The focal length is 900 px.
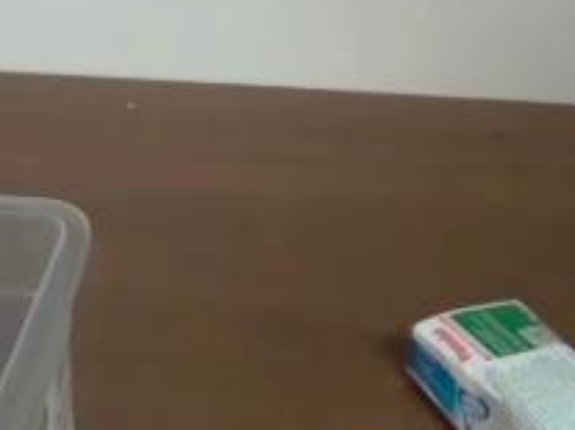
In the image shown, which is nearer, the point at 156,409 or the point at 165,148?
the point at 156,409

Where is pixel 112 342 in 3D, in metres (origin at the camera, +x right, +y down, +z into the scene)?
(-0.074, 0.054, 0.385)

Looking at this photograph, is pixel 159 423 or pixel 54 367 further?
pixel 159 423

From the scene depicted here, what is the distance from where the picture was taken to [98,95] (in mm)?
600

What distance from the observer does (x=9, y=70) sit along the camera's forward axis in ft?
2.066

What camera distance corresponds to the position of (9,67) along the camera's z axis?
62.8 centimetres

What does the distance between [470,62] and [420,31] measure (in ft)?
0.136

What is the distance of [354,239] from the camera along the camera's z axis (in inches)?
18.15

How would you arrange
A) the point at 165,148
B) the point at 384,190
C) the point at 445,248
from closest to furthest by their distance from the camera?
1. the point at 445,248
2. the point at 384,190
3. the point at 165,148

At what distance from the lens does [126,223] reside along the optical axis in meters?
0.468

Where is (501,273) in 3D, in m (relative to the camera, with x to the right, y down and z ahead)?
(0.105, 0.028, 0.441)

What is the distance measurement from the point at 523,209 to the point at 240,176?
0.159 metres

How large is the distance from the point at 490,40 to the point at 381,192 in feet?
0.538

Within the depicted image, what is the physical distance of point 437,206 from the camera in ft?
1.625

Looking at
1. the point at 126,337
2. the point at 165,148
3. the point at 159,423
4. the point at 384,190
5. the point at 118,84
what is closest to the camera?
the point at 159,423

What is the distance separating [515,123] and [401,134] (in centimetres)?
8.3

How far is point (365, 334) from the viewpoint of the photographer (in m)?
0.396

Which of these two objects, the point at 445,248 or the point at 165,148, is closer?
the point at 445,248

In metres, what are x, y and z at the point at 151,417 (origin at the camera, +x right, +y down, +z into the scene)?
(-0.052, 0.077, 0.347)

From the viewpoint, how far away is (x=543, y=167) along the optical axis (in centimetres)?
54.0

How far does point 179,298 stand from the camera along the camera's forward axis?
41.3 cm

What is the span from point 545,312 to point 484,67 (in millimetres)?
243
